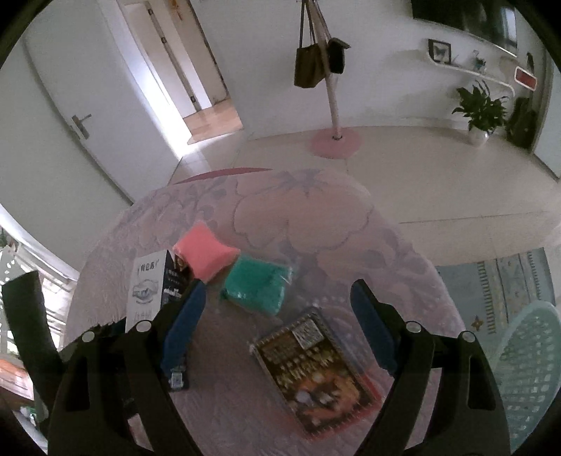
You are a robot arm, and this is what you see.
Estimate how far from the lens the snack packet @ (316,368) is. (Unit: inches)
4.6in
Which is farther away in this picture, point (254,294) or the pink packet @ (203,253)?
the pink packet @ (203,253)
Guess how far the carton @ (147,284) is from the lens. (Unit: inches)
6.6in
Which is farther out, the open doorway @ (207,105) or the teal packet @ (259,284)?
the open doorway
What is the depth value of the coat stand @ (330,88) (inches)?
41.4in
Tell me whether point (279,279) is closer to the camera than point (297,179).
yes
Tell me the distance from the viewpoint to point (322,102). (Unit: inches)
51.3in
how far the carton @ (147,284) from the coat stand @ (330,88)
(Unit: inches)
51.5in
